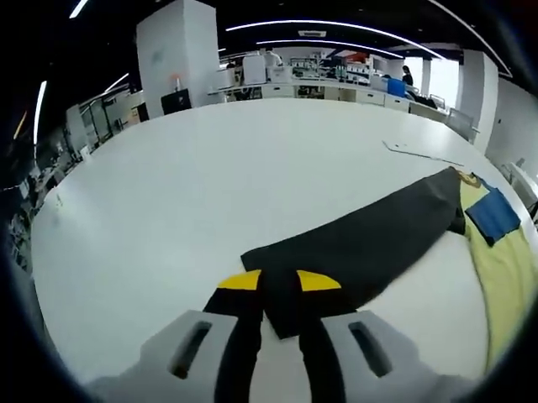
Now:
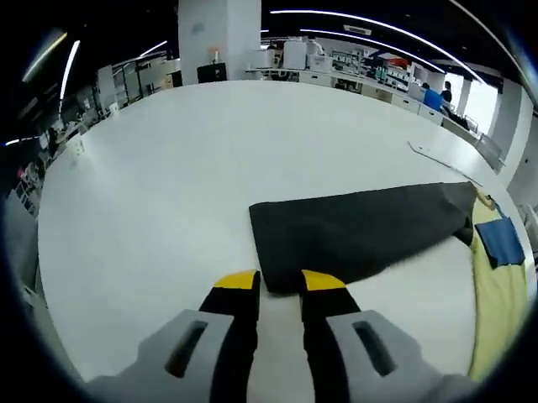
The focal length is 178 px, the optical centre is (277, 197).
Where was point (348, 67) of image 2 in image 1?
[308, 72]
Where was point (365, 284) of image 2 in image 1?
[368, 305]
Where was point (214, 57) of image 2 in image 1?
[176, 84]
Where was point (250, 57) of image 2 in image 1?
[212, 79]
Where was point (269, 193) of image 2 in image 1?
[255, 234]
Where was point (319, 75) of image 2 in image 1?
[281, 86]
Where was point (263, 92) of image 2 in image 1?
[229, 115]
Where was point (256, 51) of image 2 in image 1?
[216, 72]
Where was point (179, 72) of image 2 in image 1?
[144, 104]
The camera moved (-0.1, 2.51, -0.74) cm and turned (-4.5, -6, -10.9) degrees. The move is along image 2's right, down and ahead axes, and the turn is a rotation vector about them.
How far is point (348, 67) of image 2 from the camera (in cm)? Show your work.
In image 1: (308, 72)
Lens distortion: too large to triangulate
Depth by eye ~ 410.6 cm
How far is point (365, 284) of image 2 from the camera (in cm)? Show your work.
In image 1: (368, 305)
Lens distortion: too large to triangulate
Depth by eye ~ 11.9 cm
